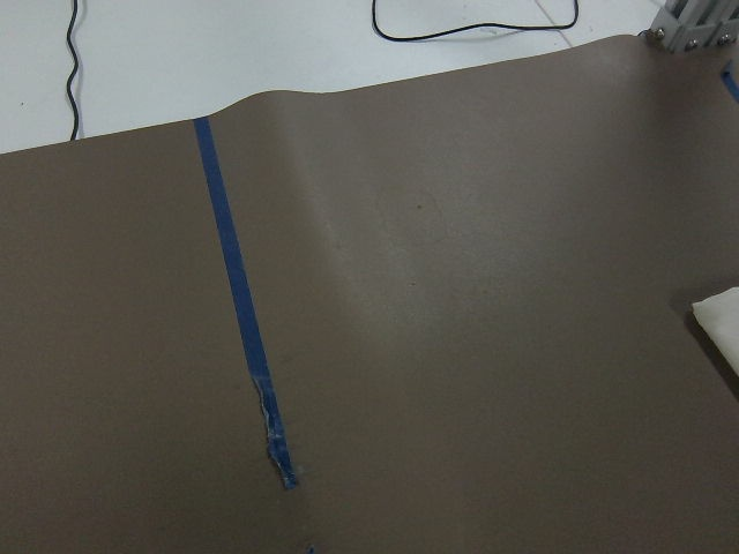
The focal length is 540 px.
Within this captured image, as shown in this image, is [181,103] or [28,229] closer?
[28,229]

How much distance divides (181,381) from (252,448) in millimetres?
52

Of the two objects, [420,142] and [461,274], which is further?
[420,142]

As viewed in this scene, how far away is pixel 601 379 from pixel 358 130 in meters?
0.223

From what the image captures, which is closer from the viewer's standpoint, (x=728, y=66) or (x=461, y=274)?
(x=461, y=274)

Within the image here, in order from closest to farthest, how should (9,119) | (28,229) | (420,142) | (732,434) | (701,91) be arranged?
(732,434) < (28,229) < (420,142) < (701,91) < (9,119)

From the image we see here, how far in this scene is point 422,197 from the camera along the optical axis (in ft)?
1.145

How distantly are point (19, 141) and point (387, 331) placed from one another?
1.357 ft

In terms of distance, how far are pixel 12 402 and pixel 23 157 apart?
169 millimetres

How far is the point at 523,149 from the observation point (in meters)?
0.375

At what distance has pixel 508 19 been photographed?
62.4cm

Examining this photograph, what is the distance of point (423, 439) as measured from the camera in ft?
0.888

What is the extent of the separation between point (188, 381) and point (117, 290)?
72 millimetres

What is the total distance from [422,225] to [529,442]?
14.2 cm

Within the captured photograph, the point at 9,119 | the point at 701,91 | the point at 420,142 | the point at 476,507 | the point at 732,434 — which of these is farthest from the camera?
the point at 9,119

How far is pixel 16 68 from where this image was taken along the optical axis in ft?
1.762

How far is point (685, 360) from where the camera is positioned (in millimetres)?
298

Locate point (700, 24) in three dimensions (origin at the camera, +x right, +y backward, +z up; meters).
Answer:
(0.254, -0.410, 0.197)

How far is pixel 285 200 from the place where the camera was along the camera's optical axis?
1.122 ft

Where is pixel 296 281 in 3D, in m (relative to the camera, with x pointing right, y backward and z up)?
(-0.043, -0.313, -0.001)

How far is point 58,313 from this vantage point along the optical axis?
0.296 meters

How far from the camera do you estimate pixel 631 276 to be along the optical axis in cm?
32.5

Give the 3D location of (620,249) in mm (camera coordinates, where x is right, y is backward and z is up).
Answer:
(156, -335, 19)
